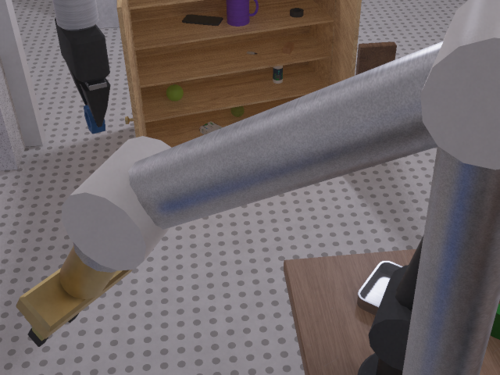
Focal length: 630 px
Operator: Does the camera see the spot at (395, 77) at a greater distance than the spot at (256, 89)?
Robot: nope
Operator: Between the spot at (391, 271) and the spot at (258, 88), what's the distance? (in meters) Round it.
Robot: 1.77m
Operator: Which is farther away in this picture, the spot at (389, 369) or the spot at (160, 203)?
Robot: the spot at (389, 369)
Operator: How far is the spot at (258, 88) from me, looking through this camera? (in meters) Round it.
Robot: 2.70m
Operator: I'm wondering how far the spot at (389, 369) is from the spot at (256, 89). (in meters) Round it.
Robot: 2.03m
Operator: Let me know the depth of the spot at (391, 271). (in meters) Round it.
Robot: 1.03m
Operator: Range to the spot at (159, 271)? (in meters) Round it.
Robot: 2.06m
